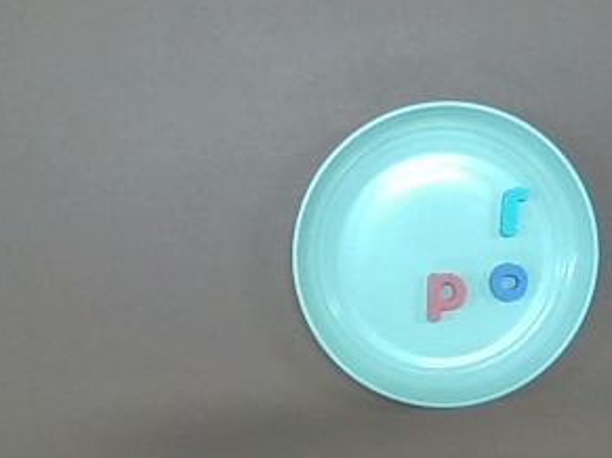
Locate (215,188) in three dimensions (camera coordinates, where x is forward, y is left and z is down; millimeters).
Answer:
(555, 60, -27)

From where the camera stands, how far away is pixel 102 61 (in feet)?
1.82

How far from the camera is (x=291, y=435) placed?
554mm

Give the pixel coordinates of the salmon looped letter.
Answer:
(444, 293)

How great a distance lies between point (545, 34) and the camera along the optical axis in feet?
1.80

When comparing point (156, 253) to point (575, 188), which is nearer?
point (575, 188)

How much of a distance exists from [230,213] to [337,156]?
0.281ft

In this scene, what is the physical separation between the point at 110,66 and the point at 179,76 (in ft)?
0.15

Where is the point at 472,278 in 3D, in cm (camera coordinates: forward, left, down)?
(54.5, -11.2, 3.4)

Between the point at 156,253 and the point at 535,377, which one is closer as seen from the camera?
the point at 535,377

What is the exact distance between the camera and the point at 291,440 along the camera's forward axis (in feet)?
1.82

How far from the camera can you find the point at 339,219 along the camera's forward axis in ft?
1.78

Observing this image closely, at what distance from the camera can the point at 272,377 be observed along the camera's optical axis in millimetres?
554

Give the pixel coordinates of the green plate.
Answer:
(362, 196)

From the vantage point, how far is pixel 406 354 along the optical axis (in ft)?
1.78

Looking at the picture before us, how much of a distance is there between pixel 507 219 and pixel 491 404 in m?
0.13

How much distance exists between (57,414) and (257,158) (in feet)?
0.74

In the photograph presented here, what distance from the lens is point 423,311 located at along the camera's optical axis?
0.55m
